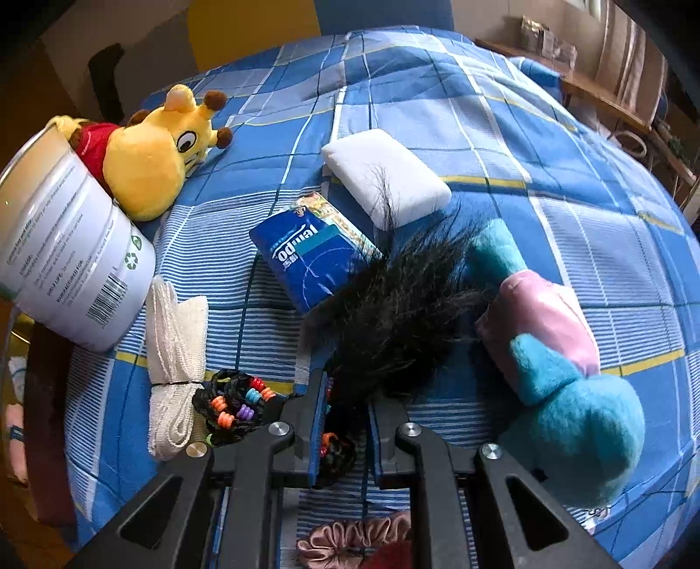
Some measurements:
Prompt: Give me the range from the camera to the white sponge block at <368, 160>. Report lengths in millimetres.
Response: roughly 167 millimetres

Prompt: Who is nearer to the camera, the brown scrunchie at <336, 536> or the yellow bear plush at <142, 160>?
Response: the brown scrunchie

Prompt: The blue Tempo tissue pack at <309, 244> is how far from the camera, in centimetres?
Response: roughly 14 centimetres

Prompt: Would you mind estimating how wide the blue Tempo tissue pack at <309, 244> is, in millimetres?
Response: roughly 50 millimetres

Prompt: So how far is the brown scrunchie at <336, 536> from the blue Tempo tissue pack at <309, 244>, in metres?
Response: roughly 0.14 metres

